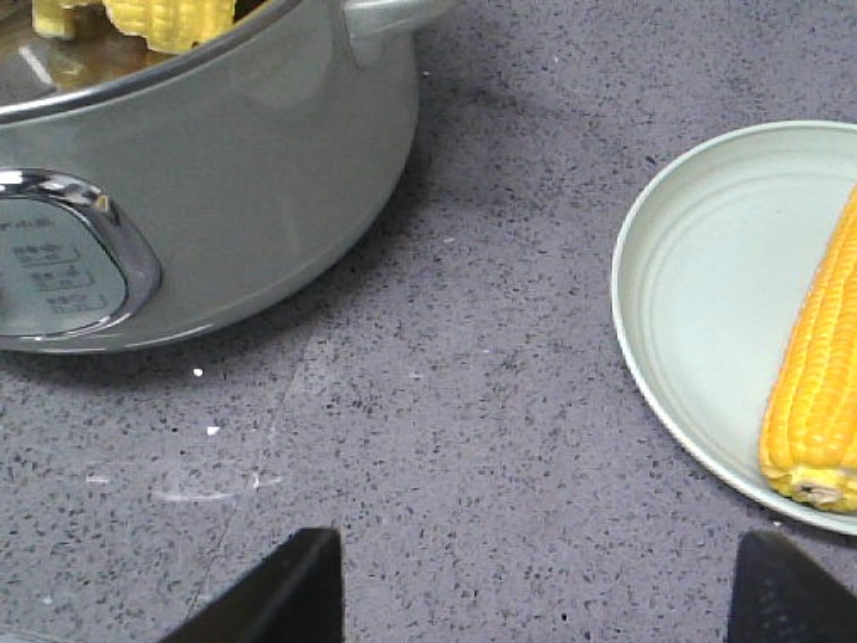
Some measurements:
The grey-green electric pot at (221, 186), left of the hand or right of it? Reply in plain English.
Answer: Aligning the TCP with the grey-green electric pot at (221, 186) requires a shift to the left.
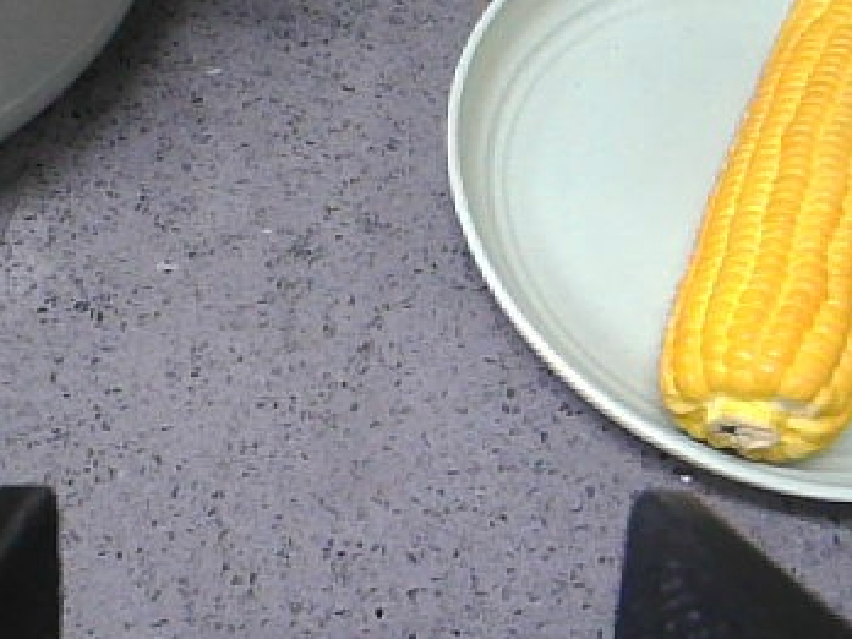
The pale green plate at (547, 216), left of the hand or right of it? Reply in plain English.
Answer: Aligning the TCP with the pale green plate at (547, 216) requires a shift to the right.
